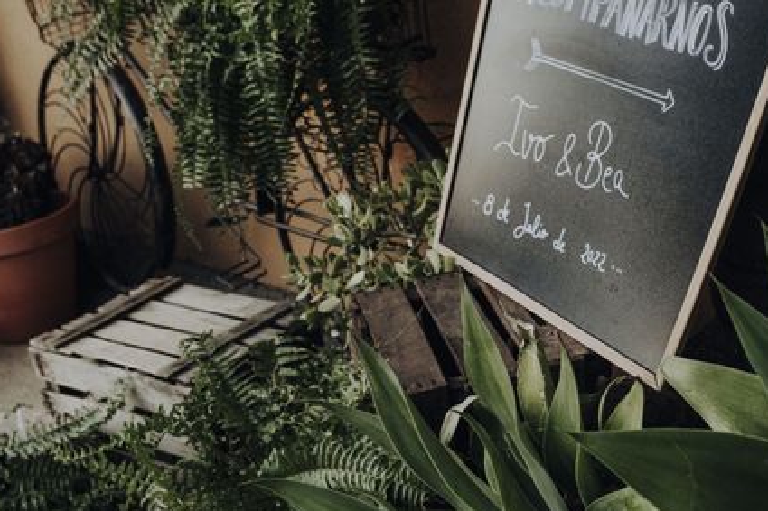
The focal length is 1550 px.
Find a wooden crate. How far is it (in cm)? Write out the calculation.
Position in the image: (149, 347)
Opposite edges: (44, 385), (290, 302)
Size in pixels = sqrt((290 - 44)^2 + (385 - 302)^2) = 260 px
Physical size: about 41.4 cm
Depth = focal length * physical size / size in pixels = 1550 * 41.4 / 260 = 246.8 cm
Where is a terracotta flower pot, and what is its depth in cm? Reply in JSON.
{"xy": [18, 273], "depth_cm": 299.7}
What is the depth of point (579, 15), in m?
2.03
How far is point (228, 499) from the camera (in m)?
2.17
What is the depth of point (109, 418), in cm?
233.9
